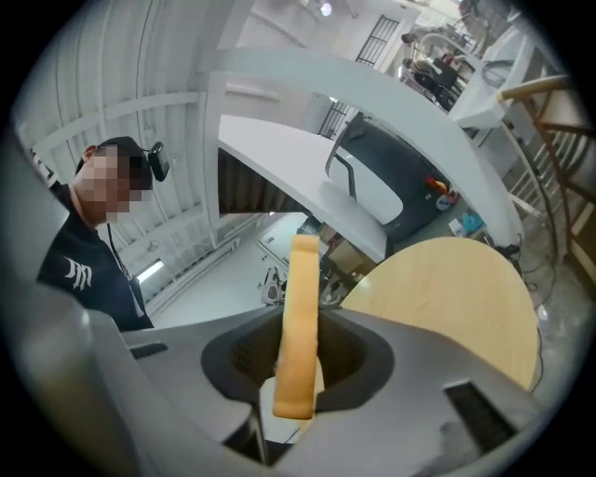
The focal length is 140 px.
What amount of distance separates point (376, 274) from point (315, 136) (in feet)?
11.317

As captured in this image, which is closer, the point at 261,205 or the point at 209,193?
the point at 209,193

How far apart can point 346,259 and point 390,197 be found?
0.601m

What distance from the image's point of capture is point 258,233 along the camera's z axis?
3853 millimetres

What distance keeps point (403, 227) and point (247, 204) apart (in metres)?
2.387

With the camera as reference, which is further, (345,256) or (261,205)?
(261,205)

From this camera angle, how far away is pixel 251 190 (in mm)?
2254

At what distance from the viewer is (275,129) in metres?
2.083

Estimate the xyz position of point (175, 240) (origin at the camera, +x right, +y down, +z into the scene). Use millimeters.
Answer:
(-2030, 75, 1859)

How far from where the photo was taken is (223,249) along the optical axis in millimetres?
2873

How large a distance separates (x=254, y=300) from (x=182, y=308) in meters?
1.502

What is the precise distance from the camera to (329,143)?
284.2 cm

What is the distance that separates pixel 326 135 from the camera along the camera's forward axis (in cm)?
509.0

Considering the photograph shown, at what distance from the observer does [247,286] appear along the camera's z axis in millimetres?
2922

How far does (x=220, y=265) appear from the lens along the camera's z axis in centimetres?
294.1

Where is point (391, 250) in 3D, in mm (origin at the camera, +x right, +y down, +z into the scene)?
(817, 123, 1110)

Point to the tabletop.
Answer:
[448, 290]

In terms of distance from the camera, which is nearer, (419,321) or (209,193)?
(419,321)
